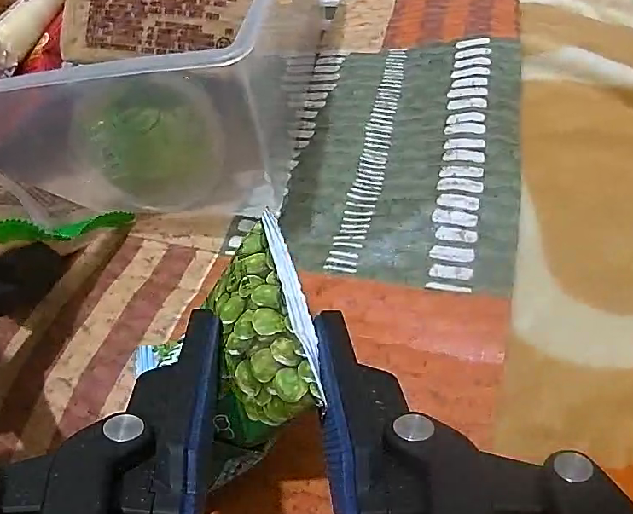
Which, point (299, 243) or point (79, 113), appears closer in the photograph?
point (79, 113)

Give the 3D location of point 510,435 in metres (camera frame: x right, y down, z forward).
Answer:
(0.053, 0.049, 0.132)

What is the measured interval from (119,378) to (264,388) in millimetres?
71

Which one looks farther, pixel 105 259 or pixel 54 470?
pixel 105 259

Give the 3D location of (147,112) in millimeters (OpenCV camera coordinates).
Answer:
(-52, -44, 152)

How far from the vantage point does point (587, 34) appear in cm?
21.9

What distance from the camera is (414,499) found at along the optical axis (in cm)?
7.2

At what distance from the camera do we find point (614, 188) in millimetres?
170

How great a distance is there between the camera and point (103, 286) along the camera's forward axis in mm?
180

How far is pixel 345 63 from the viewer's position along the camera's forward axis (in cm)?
23.8

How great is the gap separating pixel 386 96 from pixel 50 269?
0.151m

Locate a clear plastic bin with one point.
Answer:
[140,80]

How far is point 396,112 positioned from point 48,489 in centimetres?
18.9

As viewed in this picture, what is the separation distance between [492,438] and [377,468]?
0.069 m

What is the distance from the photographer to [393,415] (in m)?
0.088

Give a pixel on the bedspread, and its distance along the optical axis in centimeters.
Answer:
[618,191], 16.9 centimeters

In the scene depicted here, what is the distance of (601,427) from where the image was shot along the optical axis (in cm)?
12.7

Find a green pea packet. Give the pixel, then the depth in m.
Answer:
(264,361), 0.108 m

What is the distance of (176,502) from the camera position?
6.9cm

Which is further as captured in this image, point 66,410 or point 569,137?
point 569,137
